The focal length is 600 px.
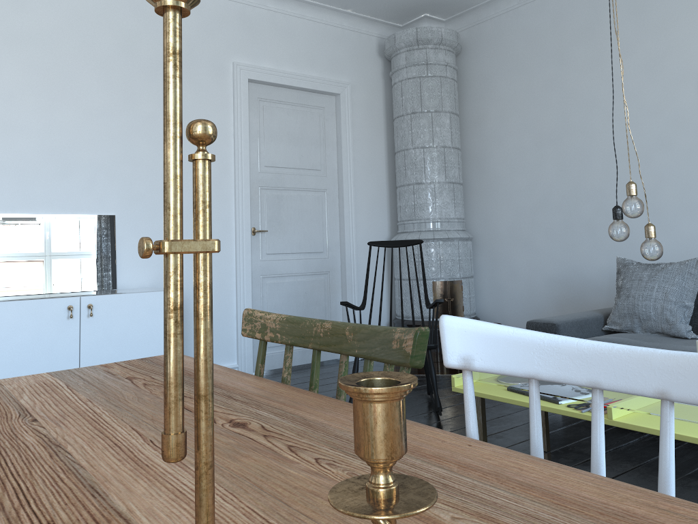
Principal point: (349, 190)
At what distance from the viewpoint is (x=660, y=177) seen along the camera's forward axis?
4.17 m

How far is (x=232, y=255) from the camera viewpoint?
462cm

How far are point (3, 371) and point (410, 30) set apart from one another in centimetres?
399

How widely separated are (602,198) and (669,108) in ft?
2.59

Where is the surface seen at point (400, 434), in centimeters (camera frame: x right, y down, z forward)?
(2, 9, 23)

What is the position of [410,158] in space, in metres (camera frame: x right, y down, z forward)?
(0.54, -0.28, 5.29)

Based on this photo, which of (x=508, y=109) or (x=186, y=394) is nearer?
(x=186, y=394)

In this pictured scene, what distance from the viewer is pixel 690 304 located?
3.42 m

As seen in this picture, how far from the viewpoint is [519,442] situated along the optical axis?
2856mm

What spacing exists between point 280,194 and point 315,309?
1016mm

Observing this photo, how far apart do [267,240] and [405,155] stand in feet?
4.73

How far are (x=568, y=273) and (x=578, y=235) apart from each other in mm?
308

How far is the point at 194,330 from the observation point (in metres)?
0.35

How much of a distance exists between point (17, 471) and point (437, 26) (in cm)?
513

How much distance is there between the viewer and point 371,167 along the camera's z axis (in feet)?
18.2

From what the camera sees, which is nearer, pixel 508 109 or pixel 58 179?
pixel 58 179

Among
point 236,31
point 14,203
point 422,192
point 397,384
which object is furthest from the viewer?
point 422,192

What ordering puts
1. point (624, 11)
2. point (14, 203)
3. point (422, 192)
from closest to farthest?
point (14, 203)
point (624, 11)
point (422, 192)

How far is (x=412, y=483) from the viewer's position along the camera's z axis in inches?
9.5

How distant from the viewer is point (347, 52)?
5.53 m

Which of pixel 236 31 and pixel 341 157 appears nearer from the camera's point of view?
pixel 236 31

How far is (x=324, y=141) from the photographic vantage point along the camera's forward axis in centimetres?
533

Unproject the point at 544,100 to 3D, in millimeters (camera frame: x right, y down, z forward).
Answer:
(1612, -737, 4937)
